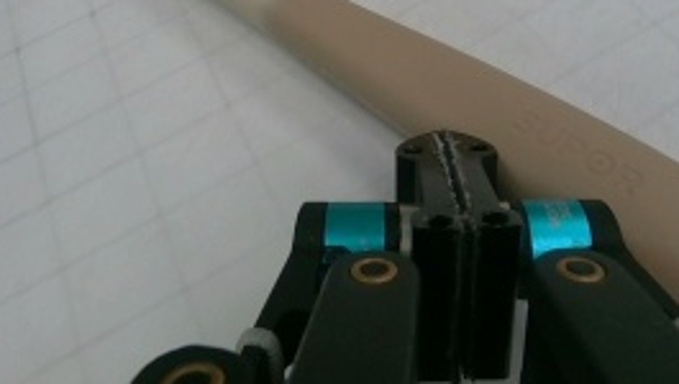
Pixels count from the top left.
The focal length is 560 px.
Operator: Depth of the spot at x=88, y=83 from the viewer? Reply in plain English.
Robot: The distance between the lens and the spot at x=88, y=83 is 0.147 m.
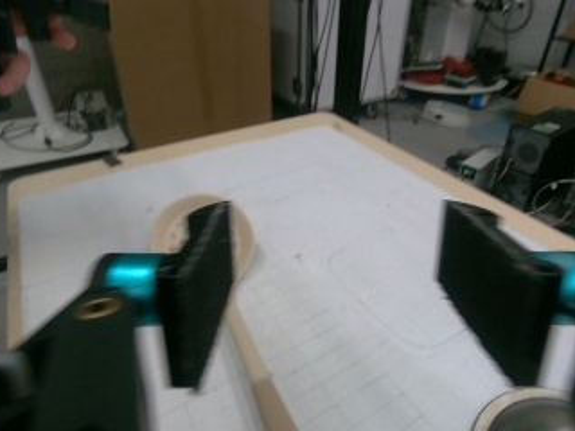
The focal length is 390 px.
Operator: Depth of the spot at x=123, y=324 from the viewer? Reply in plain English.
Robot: The distance between the lens and the spot at x=123, y=324 is 0.062 m.
